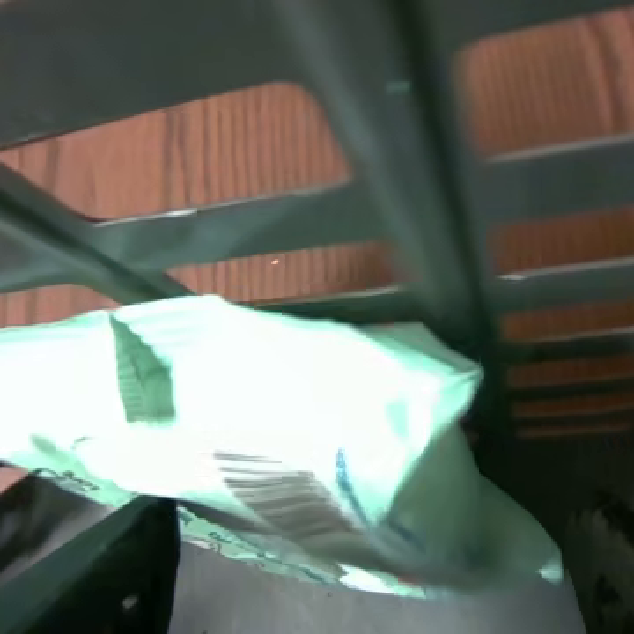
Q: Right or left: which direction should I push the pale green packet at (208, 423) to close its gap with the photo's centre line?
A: right
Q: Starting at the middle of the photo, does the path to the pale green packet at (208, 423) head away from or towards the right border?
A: away from
